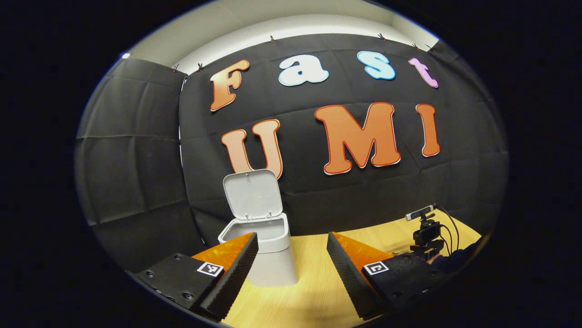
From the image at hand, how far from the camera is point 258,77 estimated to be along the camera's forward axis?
0.660 metres

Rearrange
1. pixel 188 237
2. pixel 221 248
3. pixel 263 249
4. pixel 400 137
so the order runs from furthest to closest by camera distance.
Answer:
pixel 188 237
pixel 400 137
pixel 263 249
pixel 221 248

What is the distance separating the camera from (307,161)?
63.5 centimetres

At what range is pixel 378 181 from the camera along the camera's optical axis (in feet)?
1.955

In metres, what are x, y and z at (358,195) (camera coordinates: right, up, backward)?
(0.326, -0.156, -0.628)

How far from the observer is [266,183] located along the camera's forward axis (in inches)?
20.96

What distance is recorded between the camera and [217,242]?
75.4cm

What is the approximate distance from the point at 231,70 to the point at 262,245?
105.0cm

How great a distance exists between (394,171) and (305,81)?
2.178 feet

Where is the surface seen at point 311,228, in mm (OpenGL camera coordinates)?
(115, -384, -724)

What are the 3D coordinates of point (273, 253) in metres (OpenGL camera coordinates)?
(-0.051, -0.289, -0.351)

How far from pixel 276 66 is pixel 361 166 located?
0.748m

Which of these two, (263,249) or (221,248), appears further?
(263,249)

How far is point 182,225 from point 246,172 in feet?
1.962

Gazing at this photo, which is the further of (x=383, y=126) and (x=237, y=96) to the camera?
(x=237, y=96)

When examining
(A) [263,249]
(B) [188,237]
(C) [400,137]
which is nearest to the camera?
(A) [263,249]

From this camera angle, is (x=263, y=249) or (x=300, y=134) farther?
(x=300, y=134)

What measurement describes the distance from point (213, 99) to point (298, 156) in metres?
0.678

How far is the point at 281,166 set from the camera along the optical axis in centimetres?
65.9

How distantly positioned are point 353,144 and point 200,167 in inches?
31.98

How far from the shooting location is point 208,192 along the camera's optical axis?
28.94 inches

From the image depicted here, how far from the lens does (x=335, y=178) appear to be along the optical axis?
0.628 m

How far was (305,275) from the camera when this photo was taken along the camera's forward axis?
44.2cm
